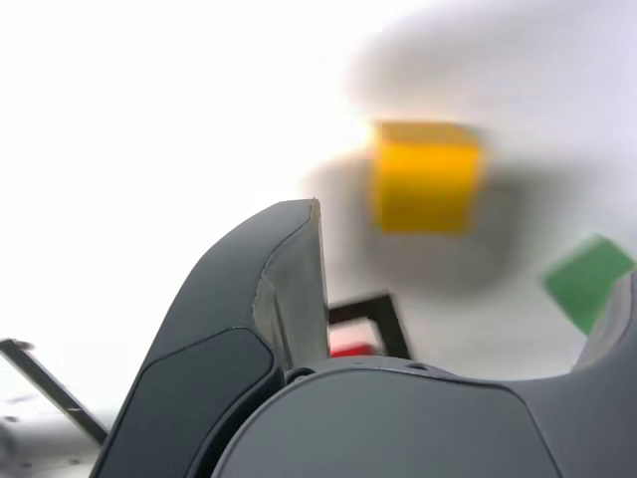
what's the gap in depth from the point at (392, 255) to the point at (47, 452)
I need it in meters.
0.124 m.
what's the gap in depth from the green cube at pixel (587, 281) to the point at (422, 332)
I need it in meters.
0.054 m.
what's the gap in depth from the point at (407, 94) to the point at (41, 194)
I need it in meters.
0.037 m.
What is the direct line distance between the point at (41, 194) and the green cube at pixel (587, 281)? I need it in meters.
0.303 m.
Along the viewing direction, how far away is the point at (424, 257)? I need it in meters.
0.227 m.
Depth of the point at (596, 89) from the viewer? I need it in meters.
0.177 m.
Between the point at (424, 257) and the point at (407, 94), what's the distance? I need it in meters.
0.093 m.
